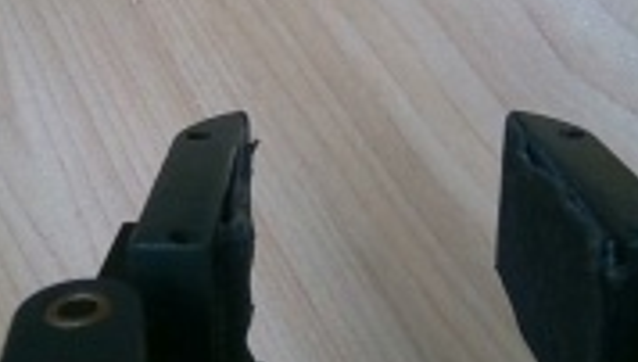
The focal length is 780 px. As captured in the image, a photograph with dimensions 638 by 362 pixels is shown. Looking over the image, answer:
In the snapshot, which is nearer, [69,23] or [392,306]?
[392,306]

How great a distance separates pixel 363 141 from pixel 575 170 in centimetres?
8.0

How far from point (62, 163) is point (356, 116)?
2.55 inches

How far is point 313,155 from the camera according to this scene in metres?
0.162

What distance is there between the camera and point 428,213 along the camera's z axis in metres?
0.156

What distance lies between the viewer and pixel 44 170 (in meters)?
0.170

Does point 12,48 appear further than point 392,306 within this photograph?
Yes

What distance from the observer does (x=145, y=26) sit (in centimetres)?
17.3

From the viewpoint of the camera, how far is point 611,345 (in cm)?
7.3

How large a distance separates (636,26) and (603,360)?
0.340ft

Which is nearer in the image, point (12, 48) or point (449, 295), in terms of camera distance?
point (449, 295)

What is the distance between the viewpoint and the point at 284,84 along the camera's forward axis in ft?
0.544

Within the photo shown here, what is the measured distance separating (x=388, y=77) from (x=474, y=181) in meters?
0.028

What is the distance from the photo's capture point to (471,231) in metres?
0.154

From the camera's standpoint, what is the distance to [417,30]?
0.539ft

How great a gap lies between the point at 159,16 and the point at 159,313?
11.3 centimetres

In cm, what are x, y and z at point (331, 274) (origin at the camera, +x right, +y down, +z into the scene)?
(0.2, 1.8, 15.6)

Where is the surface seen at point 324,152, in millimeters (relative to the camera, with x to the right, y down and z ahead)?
(1, -6, 161)

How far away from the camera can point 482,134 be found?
158 millimetres

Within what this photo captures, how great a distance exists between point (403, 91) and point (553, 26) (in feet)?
0.111

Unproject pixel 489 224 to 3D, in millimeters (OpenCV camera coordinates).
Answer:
(33, 8, 154)
